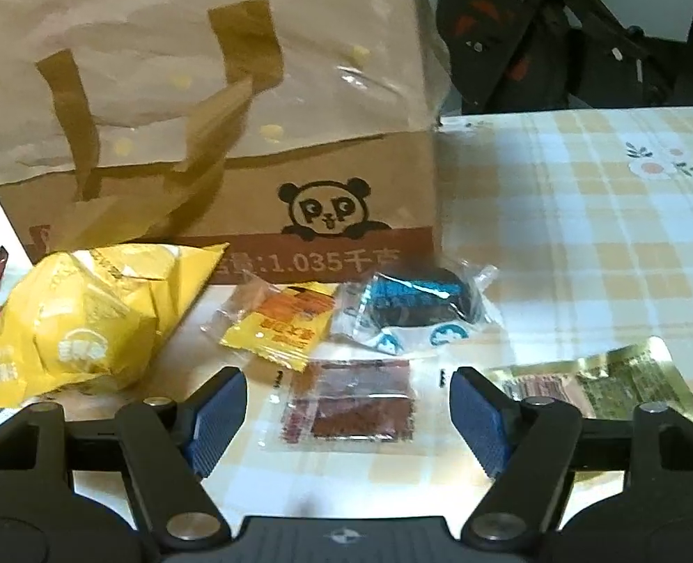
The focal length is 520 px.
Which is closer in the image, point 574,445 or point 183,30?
point 574,445

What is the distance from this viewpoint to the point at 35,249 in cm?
32.4

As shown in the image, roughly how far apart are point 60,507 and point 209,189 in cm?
22.0

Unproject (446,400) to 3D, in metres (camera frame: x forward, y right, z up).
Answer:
(0.213, 0.042, -0.050)

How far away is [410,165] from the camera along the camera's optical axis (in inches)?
9.27

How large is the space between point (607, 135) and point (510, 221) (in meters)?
0.156

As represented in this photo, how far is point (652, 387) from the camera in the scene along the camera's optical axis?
0.185 meters

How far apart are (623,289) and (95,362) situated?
0.812ft

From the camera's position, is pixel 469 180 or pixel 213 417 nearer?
pixel 213 417

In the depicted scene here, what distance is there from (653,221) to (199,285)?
0.268 m

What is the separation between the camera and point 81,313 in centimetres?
19.7

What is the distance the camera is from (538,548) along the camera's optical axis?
2.15 inches

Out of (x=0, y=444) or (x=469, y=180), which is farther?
(x=469, y=180)

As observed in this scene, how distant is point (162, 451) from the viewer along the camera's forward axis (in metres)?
0.076

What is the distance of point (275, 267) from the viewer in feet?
0.949

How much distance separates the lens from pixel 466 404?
11.3 centimetres

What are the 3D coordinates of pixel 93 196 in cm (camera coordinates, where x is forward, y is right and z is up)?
(27.2, -14.6, 4.8)

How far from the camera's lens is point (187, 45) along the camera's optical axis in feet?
0.691

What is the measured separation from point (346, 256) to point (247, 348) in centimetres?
7.5

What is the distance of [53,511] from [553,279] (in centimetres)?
25.3

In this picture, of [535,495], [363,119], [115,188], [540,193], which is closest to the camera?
[535,495]

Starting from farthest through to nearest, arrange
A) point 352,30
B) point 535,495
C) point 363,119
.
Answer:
point 363,119 → point 352,30 → point 535,495

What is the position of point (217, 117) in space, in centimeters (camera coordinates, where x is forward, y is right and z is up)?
(23.0, -6.1, 7.6)
